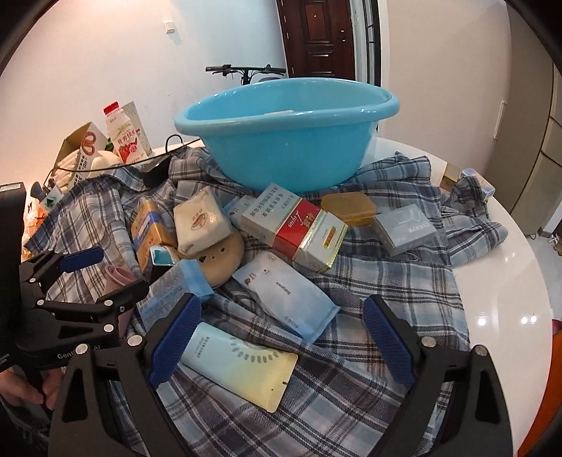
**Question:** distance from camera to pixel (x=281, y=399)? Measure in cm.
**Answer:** Around 13.2 cm.

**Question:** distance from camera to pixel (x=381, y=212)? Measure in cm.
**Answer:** Around 22.9 cm.

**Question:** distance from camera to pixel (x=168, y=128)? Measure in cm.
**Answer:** Around 101.7 cm.

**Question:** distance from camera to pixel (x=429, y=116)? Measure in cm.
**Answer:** Around 101.5 cm.

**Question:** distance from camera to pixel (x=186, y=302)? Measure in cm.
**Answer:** Around 9.7 cm.

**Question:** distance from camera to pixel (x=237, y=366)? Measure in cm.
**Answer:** Around 14.3 cm.

